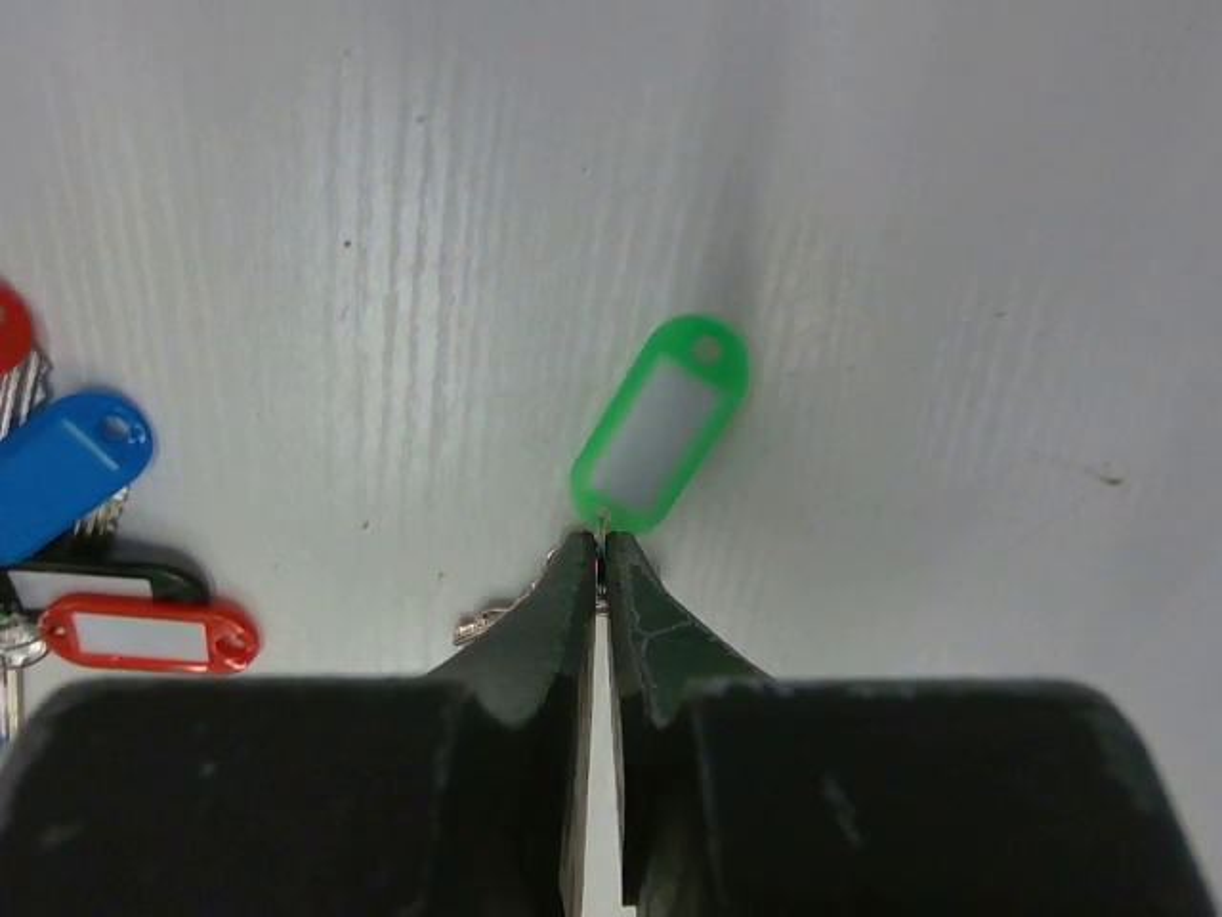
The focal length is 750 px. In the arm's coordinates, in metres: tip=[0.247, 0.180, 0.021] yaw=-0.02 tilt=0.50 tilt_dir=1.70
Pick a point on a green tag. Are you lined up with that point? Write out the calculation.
Green tag: pixel (680, 392)
Where the gripper would land: (607, 513)
Gap right in the image ~ 0.014 m
Gap up in the image ~ 0.028 m
Image right, in the arm's axes = (cos(yaw), sin(yaw)) = (cos(-0.02), sin(-0.02)) = (1.000, -0.020)
Image up, in the arm's axes = (-sin(yaw), cos(yaw)) = (0.020, 1.000)
Move = gap right * image right + gap up * image up = 0.014 * (1.000, -0.020) + 0.028 * (0.020, 1.000) = (0.015, 0.028) m
Target = tip + move = (0.247, 0.180) + (0.015, 0.028) = (0.262, 0.208) m
Distance to move = sqrt(0.015**2 + 0.028**2) = 0.032 m
Lined up (within 0.02 m)? 0.032 >= 0.02, so no
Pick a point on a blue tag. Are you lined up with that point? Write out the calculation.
Blue tag: pixel (86, 444)
Where the gripper would land: (607, 513)
Gap right in the image ~ -0.113 m
Gap up in the image ~ 0.015 m
Image right, in the arm's axes = (cos(yaw), sin(yaw)) = (cos(-0.02), sin(-0.02)) = (1.000, -0.020)
Image up, in the arm's axes = (-sin(yaw), cos(yaw)) = (0.020, 1.000)
Move = gap right * image right + gap up * image up = -0.113 * (1.000, -0.020) + 0.015 * (0.020, 1.000) = (-0.113, 0.017) m
Target = tip + move = (0.247, 0.180) + (-0.113, 0.017) = (0.134, 0.197) m
Distance to move = sqrt((-0.113)**2 + 0.017**2) = 0.114 m
Lined up (within 0.02 m)? 0.114 >= 0.02, so no
